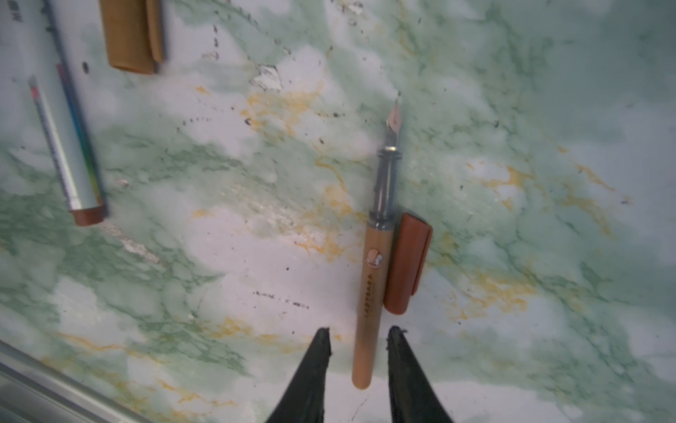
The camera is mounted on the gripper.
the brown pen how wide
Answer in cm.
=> 1.1
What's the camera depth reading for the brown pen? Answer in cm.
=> 9.6
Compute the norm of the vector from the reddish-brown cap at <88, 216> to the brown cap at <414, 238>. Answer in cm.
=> 14.5
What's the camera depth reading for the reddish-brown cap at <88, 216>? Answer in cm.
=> 10.6
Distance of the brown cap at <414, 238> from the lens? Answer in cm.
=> 9.4
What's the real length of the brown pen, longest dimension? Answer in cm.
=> 12.6
